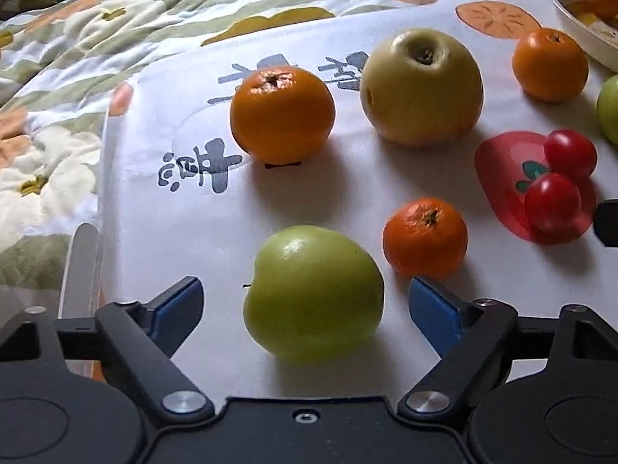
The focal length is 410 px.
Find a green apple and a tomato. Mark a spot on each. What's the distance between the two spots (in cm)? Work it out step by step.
Green apple: at (314, 299), depth ≈ 13.9 cm
Tomato: at (570, 153), depth ≈ 20.3 cm
Difference across the image ≈ 16.0 cm
Depth difference = 20.3 - 13.9 = 6.4 cm
Straight-line distance = √(difference across the image² + depth difference²) = √(16.0² + 6.4²) = 17.2 cm
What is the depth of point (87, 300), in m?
0.174
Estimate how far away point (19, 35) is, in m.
0.884
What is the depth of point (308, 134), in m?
0.232
